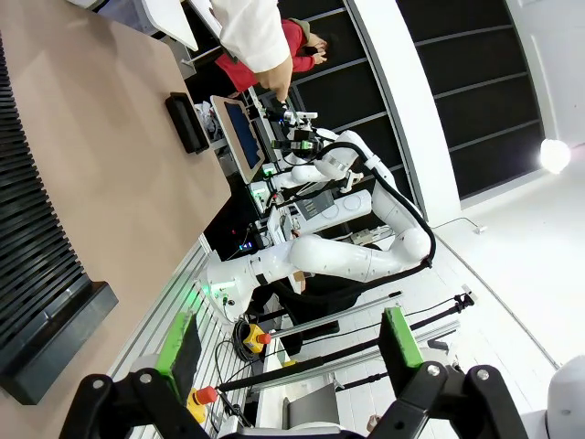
camera to pixel column 121, row 394 distance pls
In cm, please. Format: JSON
Answer:
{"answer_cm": 9}
In terms of distance to the camera, which is greater: pixel column 569, row 124 or pixel column 15, row 150? Format: JSON
Answer:
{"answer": "pixel column 569, row 124"}
Give me the depth of pixel column 405, row 44. In cm, please. Format: JSON
Answer:
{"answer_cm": 399}
How far off is pixel column 315, row 13 from whoever took this picture? In cm, please. Format: JSON
Answer:
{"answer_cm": 408}
Estimate depth: pixel column 456, row 259. In cm, please. Format: JSON
Answer:
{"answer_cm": 393}
How long would a straight line from pixel column 405, row 44 to pixel column 121, row 394 be? In cm, please. Format: JSON
Answer:
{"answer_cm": 496}
What distance separates pixel column 315, row 13 from pixel column 569, row 124? In cm, please. Format: JSON
Answer:
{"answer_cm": 431}
Work out how far pixel column 63, row 192 is from the camera's viewpoint. In cm, please. Format: JSON
Answer:
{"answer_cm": 37}
